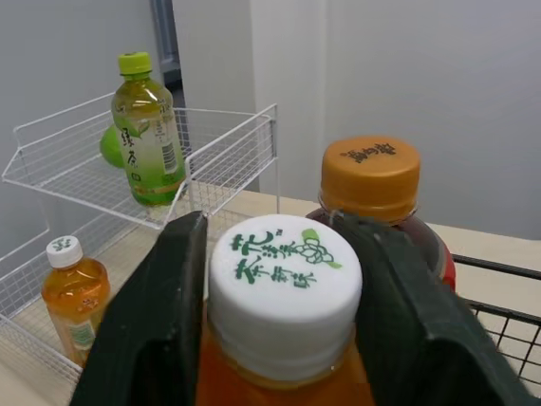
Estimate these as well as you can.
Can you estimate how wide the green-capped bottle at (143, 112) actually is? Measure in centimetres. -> 6.0 cm.
